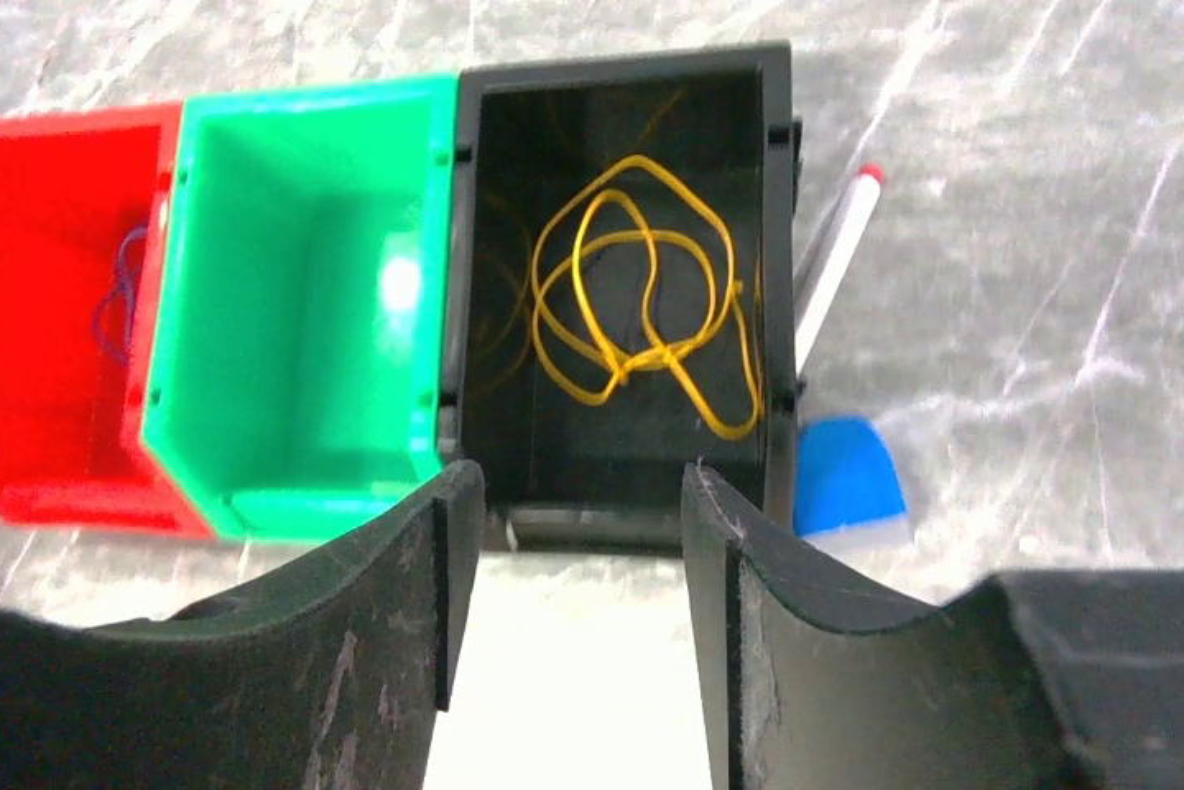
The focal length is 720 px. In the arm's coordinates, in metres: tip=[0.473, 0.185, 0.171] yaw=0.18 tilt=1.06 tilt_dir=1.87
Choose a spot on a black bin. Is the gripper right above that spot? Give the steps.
Black bin: at (582, 461)
Going straight down, the gripper lands at: (658, 498)
Error right in the picture ~ -0.038 m
Error up in the picture ~ 0.018 m
Picture right, in the arm's axes = (cos(yaw), sin(yaw)) = (cos(0.18), sin(0.18)) = (0.984, 0.179)
Picture up, in the arm's axes = (-sin(yaw), cos(yaw)) = (-0.179, 0.984)
Move = error right * picture right + error up * picture up = -0.038 * (0.984, 0.179) + 0.018 * (-0.179, 0.984) = (-0.041, 0.011) m
Target = tip + move = (0.473, 0.185) + (-0.041, 0.011) = (0.432, 0.196) m
Distance to move = sqrt((-0.041)**2 + 0.011**2) = 0.042 m
Lined up (within 0.02 m)? 0.042 >= 0.02, so no
